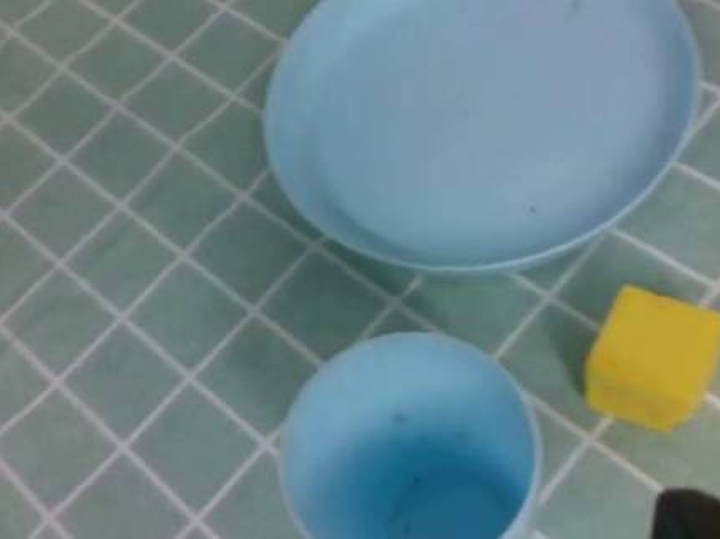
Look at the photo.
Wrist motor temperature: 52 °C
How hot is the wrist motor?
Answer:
52 °C
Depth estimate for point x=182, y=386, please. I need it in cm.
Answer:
42.5 centimeters
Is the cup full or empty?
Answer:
The cup looks empty, apart from a few dark specks.
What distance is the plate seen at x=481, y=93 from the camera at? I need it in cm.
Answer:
46.6 centimeters
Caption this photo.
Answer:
A light blue plate, a blue cup and a yellow block on a green surface with a white grid.
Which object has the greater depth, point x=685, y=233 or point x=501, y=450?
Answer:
point x=685, y=233
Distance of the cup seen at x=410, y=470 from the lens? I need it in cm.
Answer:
36.8 centimeters
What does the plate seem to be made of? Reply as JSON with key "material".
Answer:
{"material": "plastic"}
